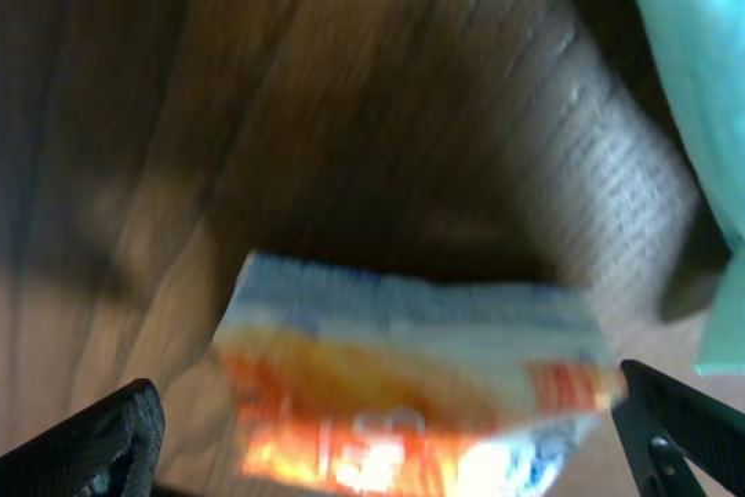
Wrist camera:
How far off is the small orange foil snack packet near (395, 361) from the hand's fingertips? Roughly 1.8 cm
